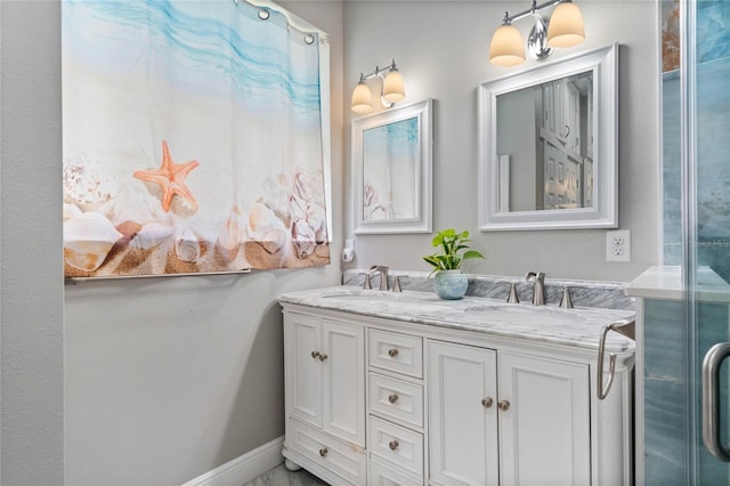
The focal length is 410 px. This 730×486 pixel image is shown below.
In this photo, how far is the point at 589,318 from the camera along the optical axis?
139 centimetres

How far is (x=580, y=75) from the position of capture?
1594 millimetres

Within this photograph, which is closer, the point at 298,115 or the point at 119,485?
the point at 119,485

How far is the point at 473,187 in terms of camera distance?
1919 mm

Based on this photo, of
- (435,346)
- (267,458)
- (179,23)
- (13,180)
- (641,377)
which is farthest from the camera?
(267,458)

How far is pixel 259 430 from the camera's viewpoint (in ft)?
6.61

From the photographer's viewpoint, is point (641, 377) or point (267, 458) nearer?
point (641, 377)

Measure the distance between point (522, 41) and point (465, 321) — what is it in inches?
47.9

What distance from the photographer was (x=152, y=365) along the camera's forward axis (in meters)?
1.63

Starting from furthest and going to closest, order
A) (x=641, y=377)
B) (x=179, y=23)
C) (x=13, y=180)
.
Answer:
(x=179, y=23) > (x=641, y=377) > (x=13, y=180)

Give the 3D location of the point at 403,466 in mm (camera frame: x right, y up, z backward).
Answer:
(140, -817, -1513)

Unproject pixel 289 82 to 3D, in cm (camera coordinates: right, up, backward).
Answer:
(-39, 82, -211)

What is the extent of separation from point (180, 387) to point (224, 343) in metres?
0.25

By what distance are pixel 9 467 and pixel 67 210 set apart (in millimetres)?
933

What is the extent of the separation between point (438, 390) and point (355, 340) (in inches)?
16.2

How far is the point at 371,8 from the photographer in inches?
92.7

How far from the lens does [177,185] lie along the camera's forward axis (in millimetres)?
1673

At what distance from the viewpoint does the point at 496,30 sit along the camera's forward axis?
1751 millimetres

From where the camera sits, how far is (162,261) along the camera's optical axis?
1.63 m

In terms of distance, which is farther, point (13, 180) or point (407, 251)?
point (407, 251)

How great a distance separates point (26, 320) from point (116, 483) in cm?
116

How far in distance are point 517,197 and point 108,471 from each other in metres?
1.91

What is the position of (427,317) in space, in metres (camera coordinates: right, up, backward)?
(0.22, -0.26, -1.45)
